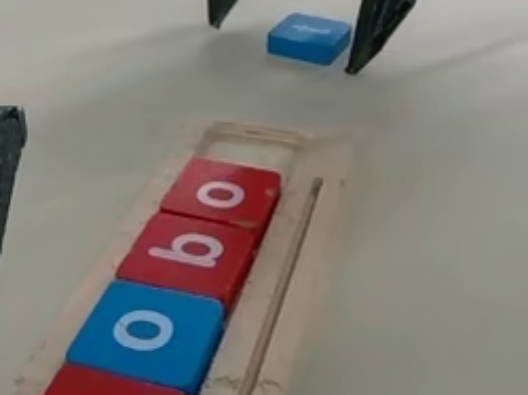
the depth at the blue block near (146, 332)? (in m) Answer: 0.222 m
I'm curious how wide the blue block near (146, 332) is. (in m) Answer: 0.035 m
